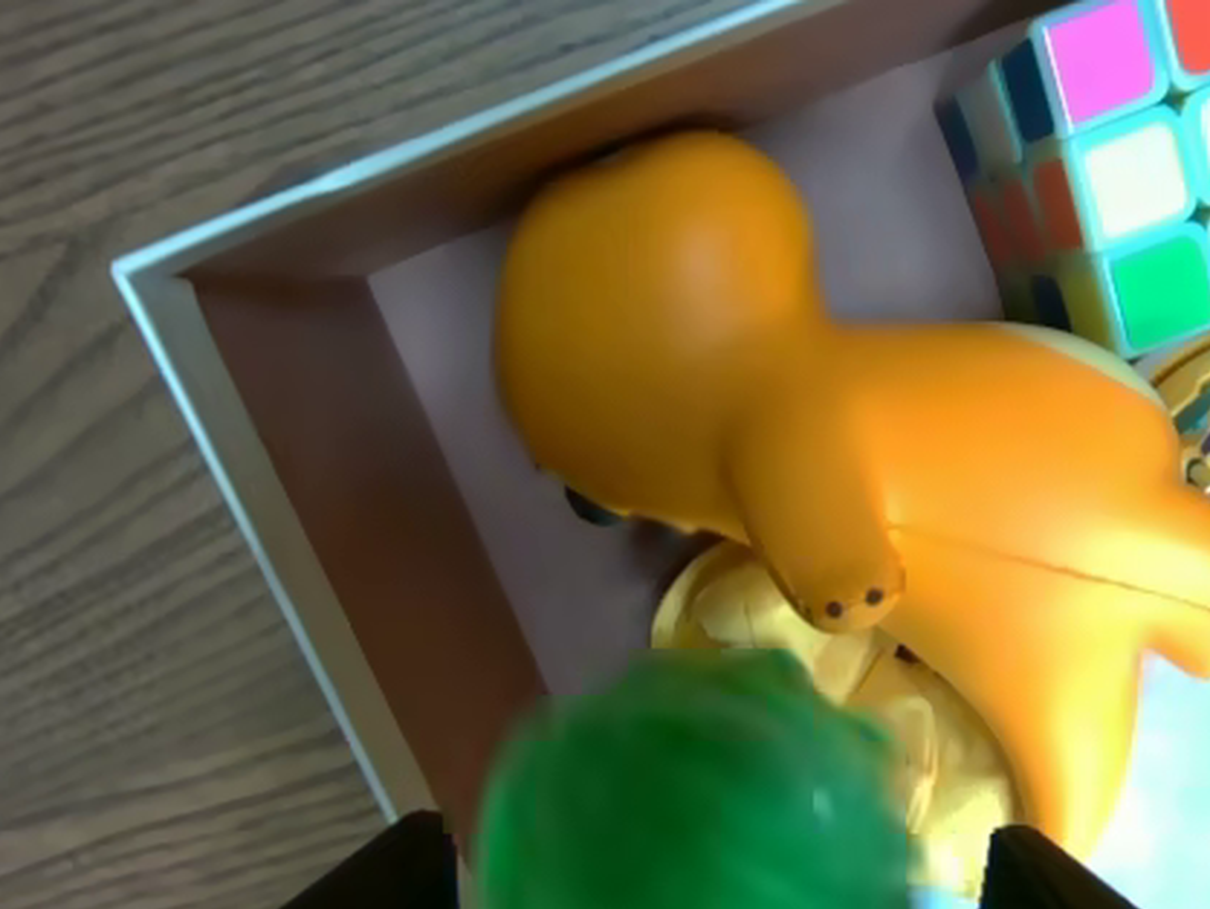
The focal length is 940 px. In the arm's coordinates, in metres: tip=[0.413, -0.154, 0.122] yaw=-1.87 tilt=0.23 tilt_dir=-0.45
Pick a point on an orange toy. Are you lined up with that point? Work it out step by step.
Orange toy: at (936, 461)
Spot straight below the gripper: (702, 581)
Error right in the image ≈ 0.033 m
Error up in the image ≈ 0.033 m
Image right, in the arm's axes = (cos(yaw), sin(yaw)) = (cos(-1.87), sin(-1.87)) = (-0.295, -0.956)
Image up, in the arm's axes = (-sin(yaw), cos(yaw)) = (0.956, -0.295)
Move = error right · image right + error up · image up = 0.033 · (-0.295, -0.956) + 0.033 · (0.956, -0.295) = (0.022, -0.041) m
New position = tip + move = (0.413, -0.154) + (0.022, -0.041) = (0.435, -0.195) m
Distance to move = √(0.022² + (-0.041)²) = 0.047 m
Lined up (within 0.02 m)? 0.047 ≥ 0.02, so no
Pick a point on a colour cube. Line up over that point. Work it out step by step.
Colour cube: at (1188, 143)
Spot straight below the gripper: (702, 581)
Error right in the image ≈ 0.076 m
Error up in the image ≈ 0.080 m
Image right, in the arm's axes = (cos(yaw), sin(yaw)) = (cos(-1.87), sin(-1.87)) = (-0.295, -0.956)
Image up, in the arm's axes = (-sin(yaw), cos(yaw)) = (0.956, -0.295)
Move = error right · image right + error up · image up = 0.076 · (-0.295, -0.956) + 0.080 · (0.956, -0.295) = (0.054, -0.096) m
New position = tip + move = (0.413, -0.154) + (0.054, -0.096) = (0.467, -0.250) m
Distance to move = √(0.054² + (-0.096)²) = 0.110 m
Already lined up (within 0.02 m)? 0.110 ≥ 0.02, so no
